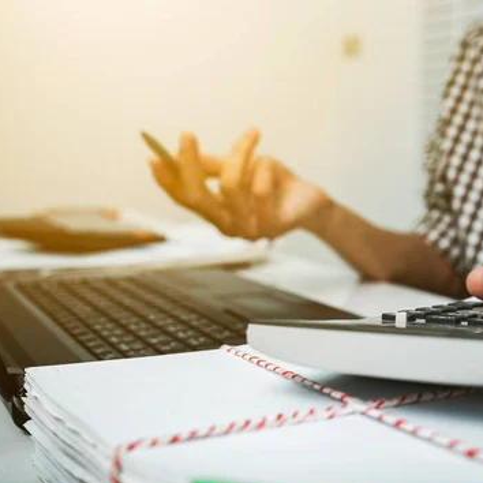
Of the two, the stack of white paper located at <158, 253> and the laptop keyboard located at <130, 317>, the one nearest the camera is the laptop keyboard.
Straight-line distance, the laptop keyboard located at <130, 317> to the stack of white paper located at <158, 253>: 12.0 inches.
